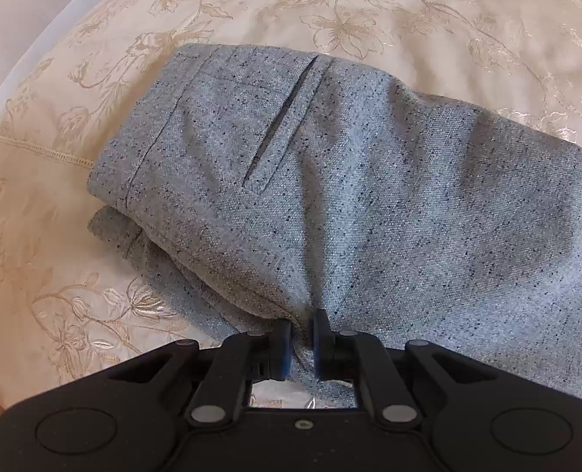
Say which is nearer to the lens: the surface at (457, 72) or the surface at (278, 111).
the surface at (278, 111)
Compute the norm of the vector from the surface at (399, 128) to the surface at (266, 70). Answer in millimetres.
88 millimetres
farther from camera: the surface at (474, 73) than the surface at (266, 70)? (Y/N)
Y
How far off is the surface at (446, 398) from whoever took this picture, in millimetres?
59 millimetres
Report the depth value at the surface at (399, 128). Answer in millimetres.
163 millimetres
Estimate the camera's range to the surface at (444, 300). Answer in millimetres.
140 millimetres
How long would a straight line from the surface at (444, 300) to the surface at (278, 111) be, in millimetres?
131 millimetres
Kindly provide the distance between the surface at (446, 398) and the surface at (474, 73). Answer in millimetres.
260 millimetres
